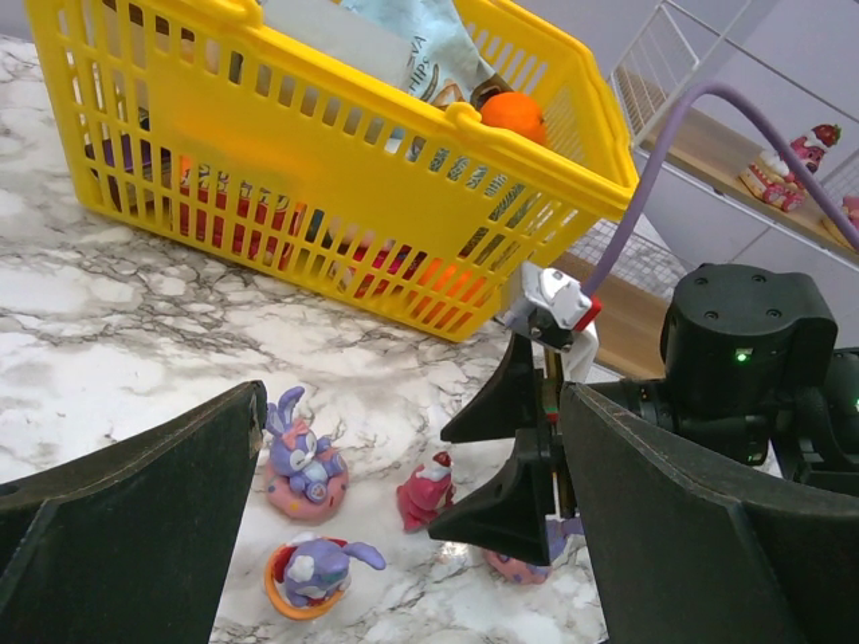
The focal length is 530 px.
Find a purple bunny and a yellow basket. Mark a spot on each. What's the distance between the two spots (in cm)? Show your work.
Purple bunny: pixel (297, 448), depth ≈ 36.0 cm
Yellow basket: pixel (216, 134), depth ≈ 37.9 cm
Offset across the image ≈ 23.2 cm
Depth offset = 37.9 - 36.0 = 1.9 cm
Total distance = sqrt(offset across the image^2 + depth offset^2) = sqrt(23.2^2 + 1.9^2) = 23.3 cm
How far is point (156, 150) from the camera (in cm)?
39.6
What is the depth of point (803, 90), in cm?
77.4
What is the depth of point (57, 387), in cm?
36.5
